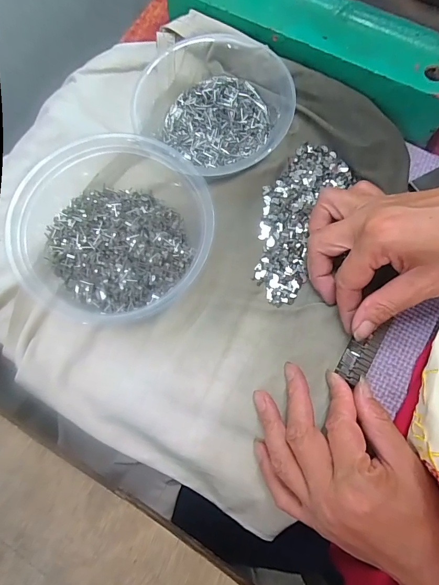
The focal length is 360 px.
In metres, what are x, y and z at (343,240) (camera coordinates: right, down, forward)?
(0.084, -0.035, 0.246)

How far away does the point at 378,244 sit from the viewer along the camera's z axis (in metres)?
0.216

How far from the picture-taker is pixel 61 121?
326mm

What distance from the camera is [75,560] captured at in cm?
20.7

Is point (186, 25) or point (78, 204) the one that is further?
point (186, 25)

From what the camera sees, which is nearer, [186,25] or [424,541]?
[424,541]

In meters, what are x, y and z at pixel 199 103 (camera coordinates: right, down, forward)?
(-0.017, -0.161, 0.312)

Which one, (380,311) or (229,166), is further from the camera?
(229,166)

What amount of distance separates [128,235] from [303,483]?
0.671 ft

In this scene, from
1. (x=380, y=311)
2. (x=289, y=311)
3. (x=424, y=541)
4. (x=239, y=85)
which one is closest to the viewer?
(x=424, y=541)

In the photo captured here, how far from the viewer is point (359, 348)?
0.842ft

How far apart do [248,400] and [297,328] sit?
0.064m

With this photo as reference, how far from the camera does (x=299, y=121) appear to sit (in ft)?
1.010

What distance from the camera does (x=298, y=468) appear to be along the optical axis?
8.70 inches

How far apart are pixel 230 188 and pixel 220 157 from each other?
26 millimetres

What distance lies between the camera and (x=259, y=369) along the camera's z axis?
262 mm

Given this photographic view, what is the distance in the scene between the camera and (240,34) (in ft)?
1.010

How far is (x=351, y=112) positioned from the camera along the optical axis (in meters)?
0.297

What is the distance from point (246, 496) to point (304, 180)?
24.3 cm

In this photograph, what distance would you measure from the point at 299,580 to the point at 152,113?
45.3 centimetres

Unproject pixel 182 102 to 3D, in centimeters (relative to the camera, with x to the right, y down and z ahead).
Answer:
(-3.2, -16.4, 31.6)

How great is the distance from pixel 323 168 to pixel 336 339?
0.462 feet

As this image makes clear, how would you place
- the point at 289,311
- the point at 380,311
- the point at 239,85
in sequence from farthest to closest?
the point at 239,85
the point at 289,311
the point at 380,311
